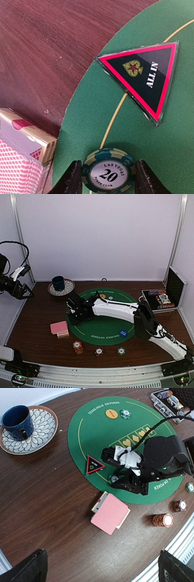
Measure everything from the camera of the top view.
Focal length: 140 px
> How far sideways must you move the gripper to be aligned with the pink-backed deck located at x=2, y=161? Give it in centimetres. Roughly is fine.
8 cm left, more or less.
